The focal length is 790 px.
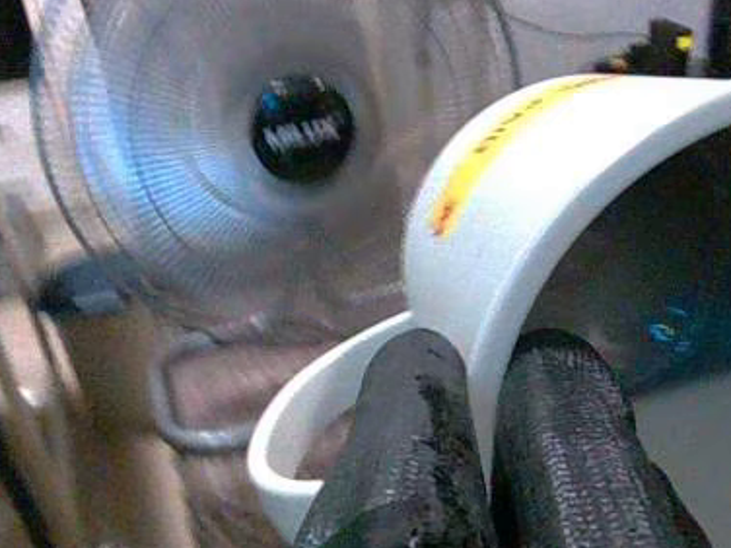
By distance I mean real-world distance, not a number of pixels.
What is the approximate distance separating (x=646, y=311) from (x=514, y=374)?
78mm

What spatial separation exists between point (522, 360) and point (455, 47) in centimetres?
69.6

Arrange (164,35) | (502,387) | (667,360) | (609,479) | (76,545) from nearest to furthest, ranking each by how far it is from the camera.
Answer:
(609,479) < (502,387) < (667,360) < (164,35) < (76,545)

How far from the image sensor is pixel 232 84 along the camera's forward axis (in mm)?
699

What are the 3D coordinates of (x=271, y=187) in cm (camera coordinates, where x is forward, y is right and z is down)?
(72.8, -8.5, -7.8)

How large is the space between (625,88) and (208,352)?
86.0 cm

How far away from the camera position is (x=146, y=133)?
70.1 cm

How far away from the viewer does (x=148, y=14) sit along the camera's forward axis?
2.226ft

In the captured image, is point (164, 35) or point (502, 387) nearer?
point (502, 387)

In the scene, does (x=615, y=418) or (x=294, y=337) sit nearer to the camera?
(x=615, y=418)

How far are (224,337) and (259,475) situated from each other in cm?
72.3

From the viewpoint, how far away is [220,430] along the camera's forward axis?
807mm

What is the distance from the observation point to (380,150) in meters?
0.734

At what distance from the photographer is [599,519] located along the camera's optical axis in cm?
5.9

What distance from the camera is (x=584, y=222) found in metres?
0.081

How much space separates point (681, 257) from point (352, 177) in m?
0.603

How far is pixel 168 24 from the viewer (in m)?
0.685

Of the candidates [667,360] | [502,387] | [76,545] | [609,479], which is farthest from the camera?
[76,545]

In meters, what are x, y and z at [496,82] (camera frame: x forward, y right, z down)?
(0.758, 0.126, -0.183)

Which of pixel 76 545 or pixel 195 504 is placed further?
pixel 76 545

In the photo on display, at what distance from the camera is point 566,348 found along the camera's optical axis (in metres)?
0.082

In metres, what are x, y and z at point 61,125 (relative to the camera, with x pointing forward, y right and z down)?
(0.678, -0.251, -0.123)

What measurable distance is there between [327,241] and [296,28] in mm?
198
